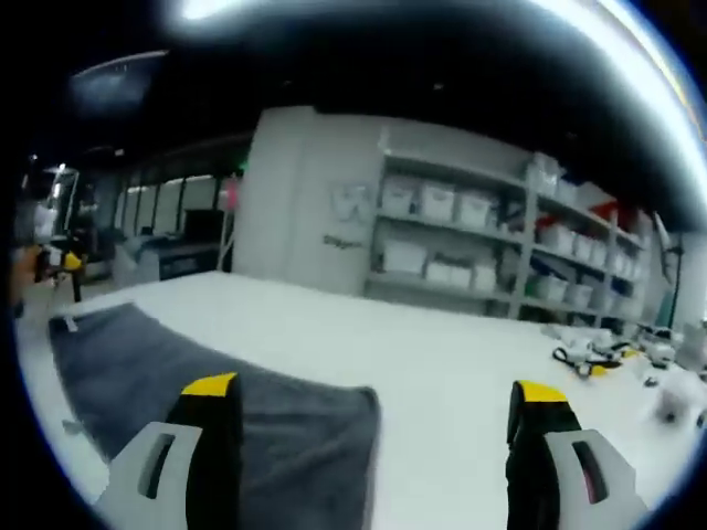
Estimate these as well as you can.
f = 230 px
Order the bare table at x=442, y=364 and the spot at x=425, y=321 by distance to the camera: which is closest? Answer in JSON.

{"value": "bare table at x=442, y=364"}

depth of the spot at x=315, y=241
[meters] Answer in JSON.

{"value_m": 2.61}

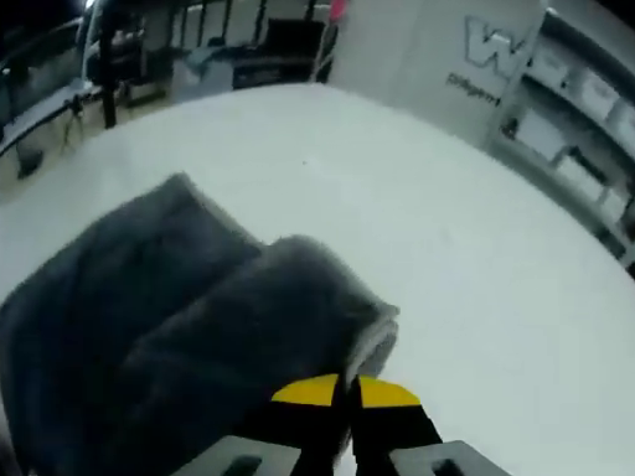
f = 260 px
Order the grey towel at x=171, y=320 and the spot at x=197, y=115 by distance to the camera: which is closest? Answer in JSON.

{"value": "grey towel at x=171, y=320"}

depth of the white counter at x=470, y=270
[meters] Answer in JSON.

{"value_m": 0.28}

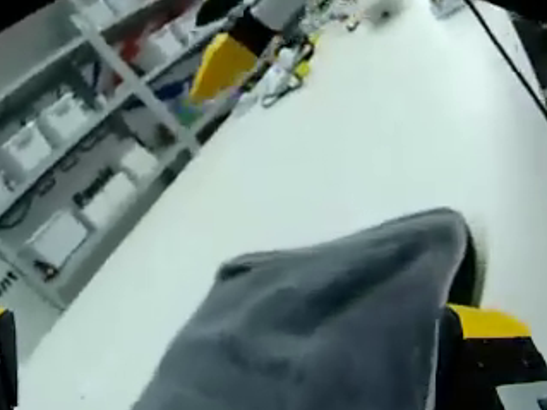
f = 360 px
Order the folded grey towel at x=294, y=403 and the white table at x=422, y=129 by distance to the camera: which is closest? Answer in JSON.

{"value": "folded grey towel"}

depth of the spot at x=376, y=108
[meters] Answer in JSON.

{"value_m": 0.57}

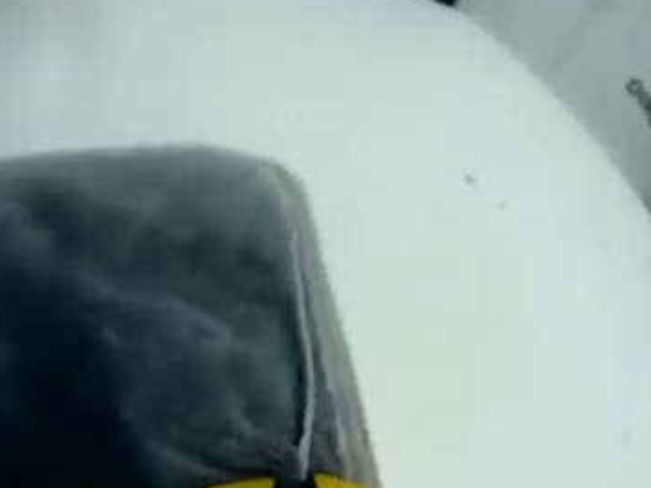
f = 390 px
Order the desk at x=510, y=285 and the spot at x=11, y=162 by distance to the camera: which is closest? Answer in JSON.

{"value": "spot at x=11, y=162"}

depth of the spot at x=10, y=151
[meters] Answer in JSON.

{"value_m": 0.15}

